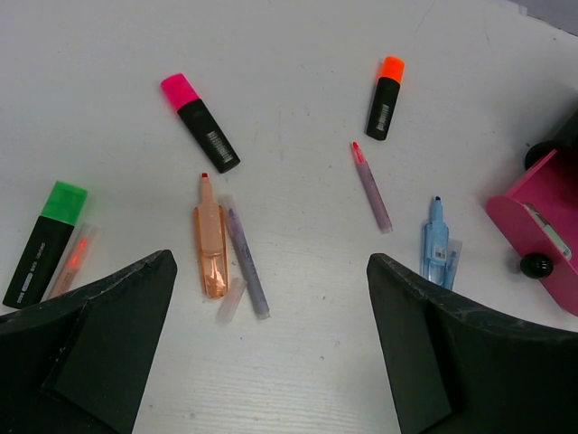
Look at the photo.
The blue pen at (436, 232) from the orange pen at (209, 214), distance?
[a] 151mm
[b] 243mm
[b] 243mm
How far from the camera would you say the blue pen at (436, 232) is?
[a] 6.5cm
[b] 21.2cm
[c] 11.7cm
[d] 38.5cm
[d] 38.5cm
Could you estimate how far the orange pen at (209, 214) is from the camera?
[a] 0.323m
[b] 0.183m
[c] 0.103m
[a] 0.323m
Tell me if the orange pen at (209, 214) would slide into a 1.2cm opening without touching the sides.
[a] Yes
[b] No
[b] No
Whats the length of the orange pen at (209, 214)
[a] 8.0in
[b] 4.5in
[b] 4.5in
